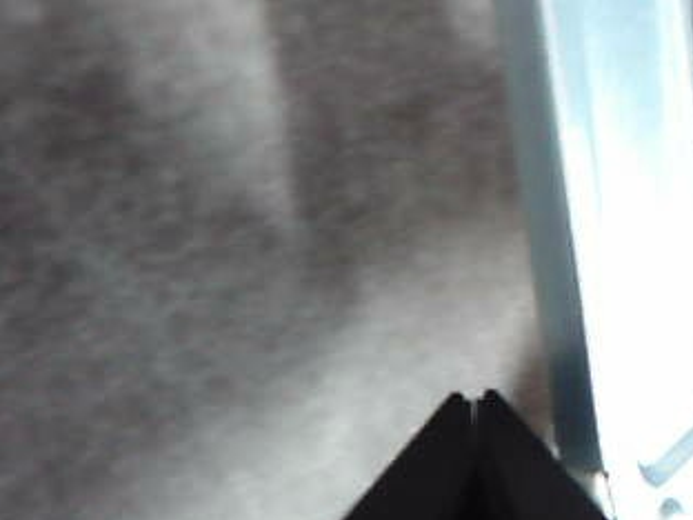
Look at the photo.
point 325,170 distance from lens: 5 inches.
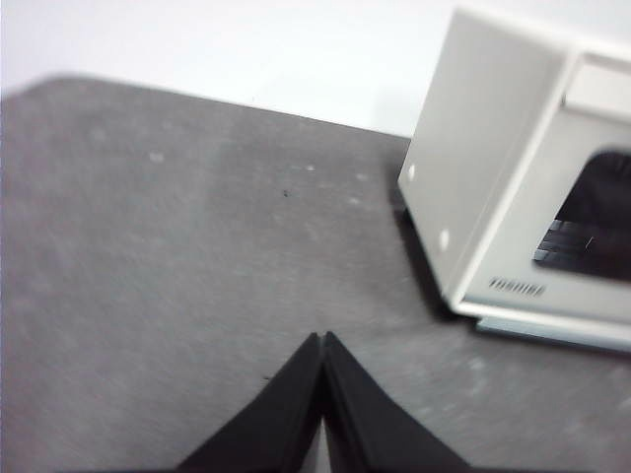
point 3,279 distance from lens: 11 inches.
